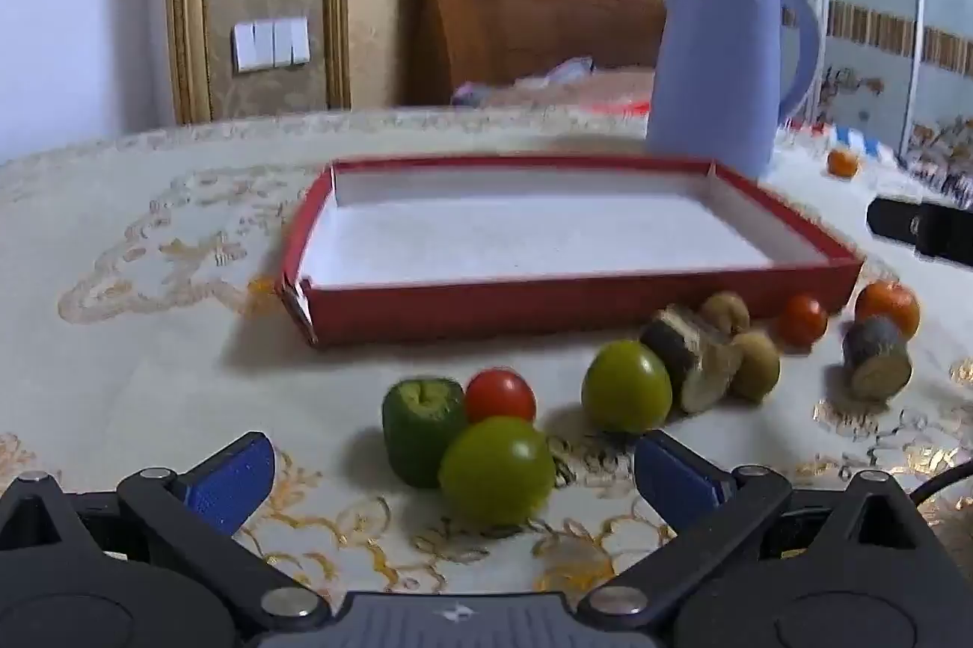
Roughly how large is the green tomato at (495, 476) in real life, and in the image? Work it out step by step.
Physical span ≈ 3.4 cm
Endpoints: (471, 520), (526, 422)
Span in the image = √((526 - 471)² + (520 - 422)²) = 112 px
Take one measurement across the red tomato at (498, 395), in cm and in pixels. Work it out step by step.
Physical span ≈ 2.4 cm
Endpoints: (465, 396), (533, 395)
Span in the image = √((533 - 465)² + (396 - 395)²) = 68 px
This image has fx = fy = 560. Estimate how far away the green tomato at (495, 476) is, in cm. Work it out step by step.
Depth = focal length · physical span / span in the image = 560 · 3.4 / 112 = 17.0 cm
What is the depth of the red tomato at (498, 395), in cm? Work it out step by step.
Depth = focal length · physical span / span in the image = 560 · 2.4 / 68 = 19.8 cm
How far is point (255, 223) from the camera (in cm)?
38.0
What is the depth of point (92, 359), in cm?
23.4
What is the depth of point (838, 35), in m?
2.60
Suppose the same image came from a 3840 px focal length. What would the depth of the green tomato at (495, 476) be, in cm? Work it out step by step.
Depth = focal length · physical span / span in the image = 3840 · 3.4 / 112 = 116.6 cm
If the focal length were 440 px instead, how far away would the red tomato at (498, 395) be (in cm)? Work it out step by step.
Depth = focal length · physical span / span in the image = 440 · 2.4 / 68 = 15.5 cm
